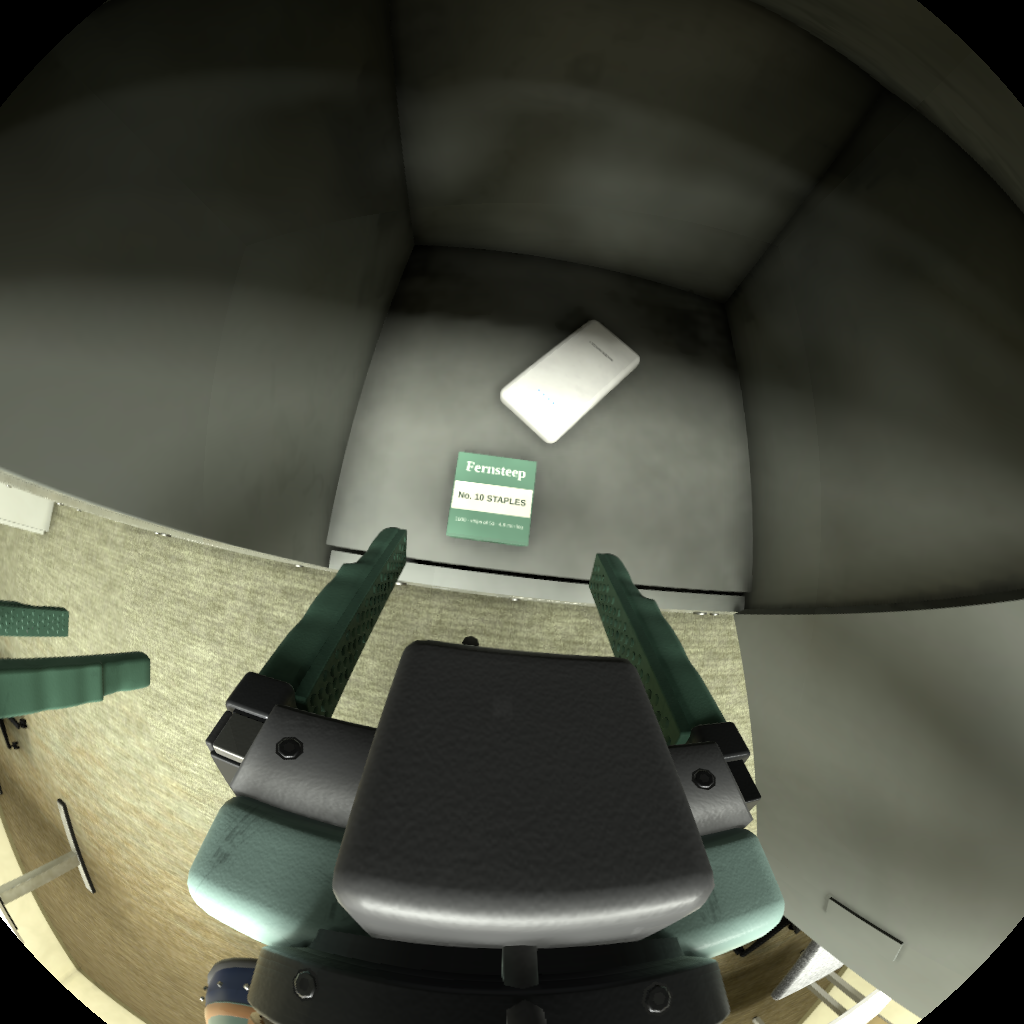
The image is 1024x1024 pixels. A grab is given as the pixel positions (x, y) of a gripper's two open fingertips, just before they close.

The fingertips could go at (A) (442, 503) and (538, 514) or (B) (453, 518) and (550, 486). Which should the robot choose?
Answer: A

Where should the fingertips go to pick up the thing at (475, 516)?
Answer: [[439, 494], [544, 507]]

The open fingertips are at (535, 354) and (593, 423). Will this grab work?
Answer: Yes

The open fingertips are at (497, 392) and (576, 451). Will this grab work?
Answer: No

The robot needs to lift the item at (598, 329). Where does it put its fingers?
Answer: [[539, 351], [607, 410]]

